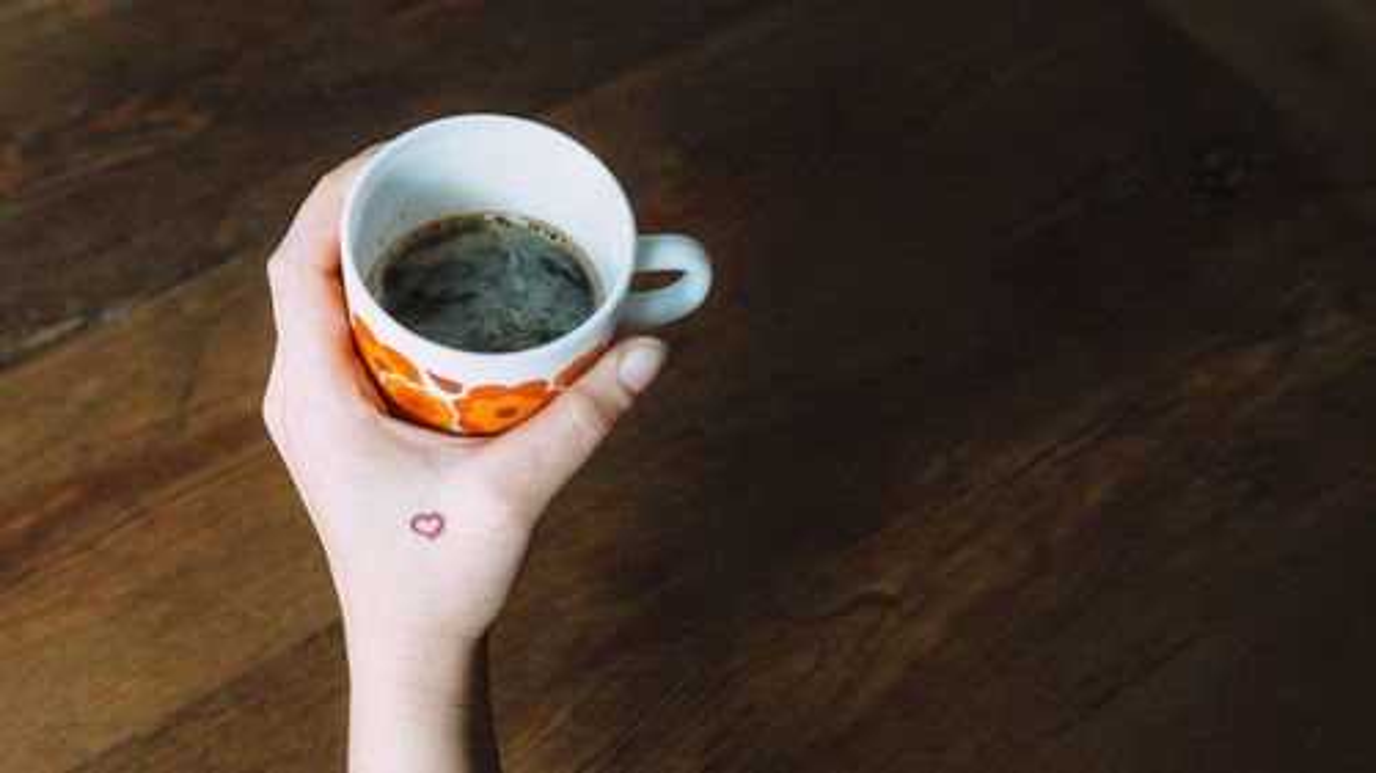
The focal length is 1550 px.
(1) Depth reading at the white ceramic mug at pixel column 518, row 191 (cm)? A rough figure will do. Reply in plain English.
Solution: 47 cm.
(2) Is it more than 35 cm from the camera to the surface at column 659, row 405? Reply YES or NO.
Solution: YES
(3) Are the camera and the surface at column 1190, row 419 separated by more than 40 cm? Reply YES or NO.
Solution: YES
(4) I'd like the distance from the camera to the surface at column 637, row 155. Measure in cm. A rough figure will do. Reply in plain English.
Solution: It's roughly 61 cm from the lens.
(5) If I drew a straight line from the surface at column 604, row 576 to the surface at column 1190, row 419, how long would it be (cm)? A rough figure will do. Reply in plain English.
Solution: Straight line: 23 cm.
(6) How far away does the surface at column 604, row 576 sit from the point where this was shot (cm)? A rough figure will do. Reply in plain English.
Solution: Somewhere near 54 cm.
